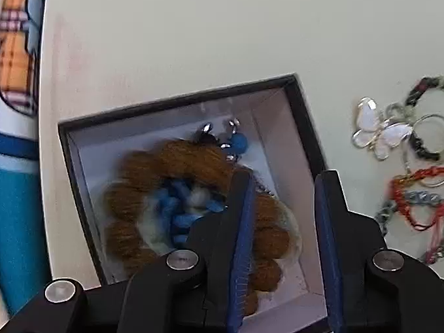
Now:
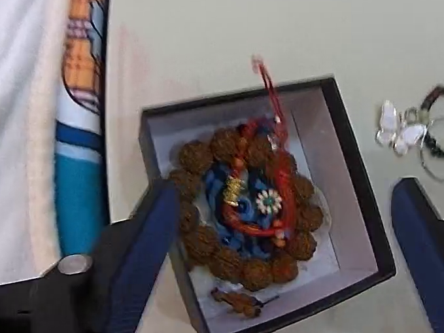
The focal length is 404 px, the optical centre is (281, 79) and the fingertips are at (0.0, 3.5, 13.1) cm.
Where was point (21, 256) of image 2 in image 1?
out of view
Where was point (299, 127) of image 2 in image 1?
[261, 132]
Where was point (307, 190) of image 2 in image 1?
[270, 210]
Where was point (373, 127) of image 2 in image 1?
[349, 128]
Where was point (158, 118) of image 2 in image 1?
[88, 128]
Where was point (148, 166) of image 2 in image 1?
[73, 182]
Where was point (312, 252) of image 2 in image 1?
[278, 282]
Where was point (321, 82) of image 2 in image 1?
[282, 82]
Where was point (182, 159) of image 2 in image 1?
[124, 172]
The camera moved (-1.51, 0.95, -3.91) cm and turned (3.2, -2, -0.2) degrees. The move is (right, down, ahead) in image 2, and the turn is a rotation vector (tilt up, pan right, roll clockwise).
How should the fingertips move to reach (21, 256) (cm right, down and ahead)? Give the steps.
In image 1: out of view, so can't triangulate
Depth ≈ 17.2 cm
Right of the camera ≈ -14.3 cm
Down from the camera ≈ 9.8 cm
From the fingertips = (right, down, depth) − fingertips = (-14.3, 9.8, 17.2) − (0.0, 3.5, 13.1) = (-14.3, 6.3, 4.1) cm
Would the fingertips close on that exact spot? no
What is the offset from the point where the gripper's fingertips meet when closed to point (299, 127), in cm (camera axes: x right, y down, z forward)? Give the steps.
In image 1: (261, 132)
Lens distortion: small
Corrected for the turn = (261, 132) rotated by (-3.2, 2, 0.2) degrees = (275, 155)
Disparity in y = 155 − 127 = 28 px
Pixels from centre = 155 − 79 = 76 px
Depth = (focal length × move down − pixels from centre × move ahead) / disparity = (404 × 0.95 − 76 × (-3.91)) / 28 = (383.8 − (-297.16)) / 28 = 680.96 / 28 = 24.3 cm
Right of the camera = (x − centre x) × depth / focal length = (299 − 281) × 24.3 / 404 = 1.1 cm
Down from the camera = (y − centre y) × depth / focal length = (127 − 79) × 24.3 / 404 = 2.9 cm
From the fingertips = (right, down, depth) − fingertips = (1.1, 2.9, 24.3) − (0.0, 3.5, 13.1) = (1.1, -0.6, 11.2) cm
Would the fingertips close on that exact spot? no
